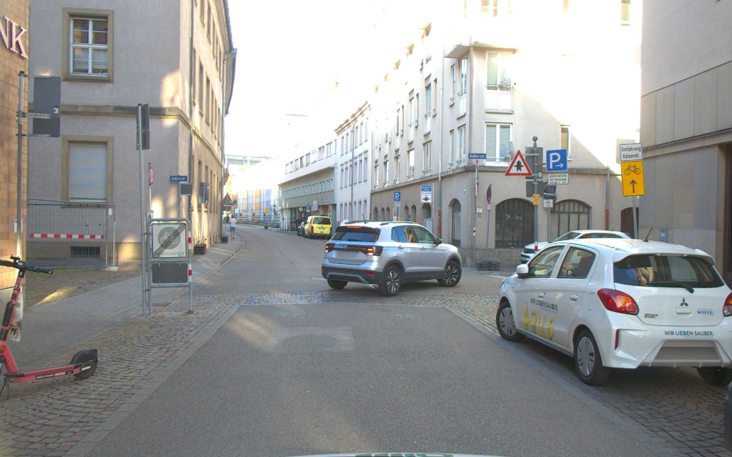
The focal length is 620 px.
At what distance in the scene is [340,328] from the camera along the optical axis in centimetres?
903

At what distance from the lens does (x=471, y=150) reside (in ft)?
76.7

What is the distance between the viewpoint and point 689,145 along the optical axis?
10.4m

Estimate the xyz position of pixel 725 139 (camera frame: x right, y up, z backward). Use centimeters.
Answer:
(545, 124, -948)

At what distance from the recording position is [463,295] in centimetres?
1383

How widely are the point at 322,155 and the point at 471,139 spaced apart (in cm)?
4544

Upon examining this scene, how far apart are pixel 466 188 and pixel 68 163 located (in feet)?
47.5

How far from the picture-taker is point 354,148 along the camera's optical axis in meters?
52.1

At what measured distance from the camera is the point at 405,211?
3441cm

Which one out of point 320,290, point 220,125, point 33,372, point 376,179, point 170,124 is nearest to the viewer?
point 33,372

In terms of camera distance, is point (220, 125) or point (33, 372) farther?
point (220, 125)

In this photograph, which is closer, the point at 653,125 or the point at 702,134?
the point at 702,134

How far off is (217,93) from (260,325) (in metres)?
30.3

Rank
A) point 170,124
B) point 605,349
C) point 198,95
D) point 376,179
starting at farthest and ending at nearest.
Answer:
point 376,179, point 198,95, point 170,124, point 605,349

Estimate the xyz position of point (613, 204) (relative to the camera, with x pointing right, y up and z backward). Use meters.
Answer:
(9.49, 0.75, -24.17)

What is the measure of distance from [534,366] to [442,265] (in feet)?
26.3

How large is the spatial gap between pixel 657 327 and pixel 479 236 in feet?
57.6

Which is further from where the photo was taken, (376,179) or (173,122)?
(376,179)

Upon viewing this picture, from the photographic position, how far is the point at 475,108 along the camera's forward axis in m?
23.4

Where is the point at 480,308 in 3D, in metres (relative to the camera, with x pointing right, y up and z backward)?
(2.16, -1.59, -12.28)

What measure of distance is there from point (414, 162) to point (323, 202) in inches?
1305

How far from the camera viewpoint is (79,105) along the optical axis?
846 inches

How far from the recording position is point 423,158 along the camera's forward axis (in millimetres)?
30494
